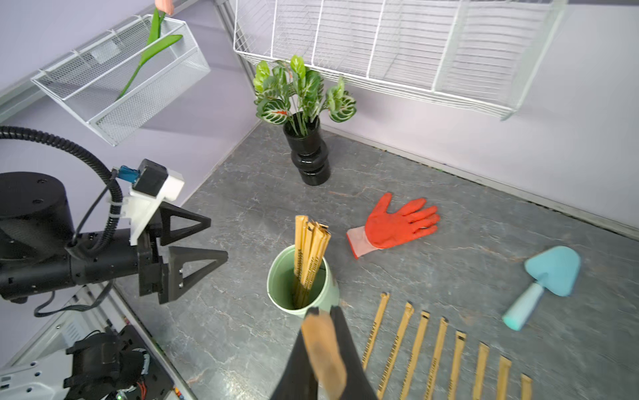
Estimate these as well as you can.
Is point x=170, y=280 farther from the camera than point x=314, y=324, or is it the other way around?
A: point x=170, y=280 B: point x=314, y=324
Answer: A
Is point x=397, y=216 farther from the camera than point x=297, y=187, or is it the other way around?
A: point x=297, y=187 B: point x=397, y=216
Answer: A
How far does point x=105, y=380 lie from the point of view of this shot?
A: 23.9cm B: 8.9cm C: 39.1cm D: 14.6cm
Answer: C
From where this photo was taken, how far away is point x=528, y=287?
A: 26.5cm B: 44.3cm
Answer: B
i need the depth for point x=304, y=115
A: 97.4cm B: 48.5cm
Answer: B
